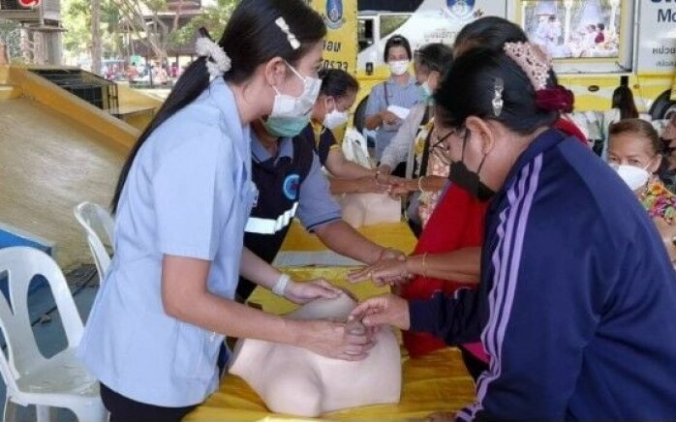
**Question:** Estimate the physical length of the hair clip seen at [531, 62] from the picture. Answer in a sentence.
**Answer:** I'd guess 0.3 feet.

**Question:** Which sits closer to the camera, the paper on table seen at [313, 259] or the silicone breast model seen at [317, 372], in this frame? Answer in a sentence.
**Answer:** It's the silicone breast model.

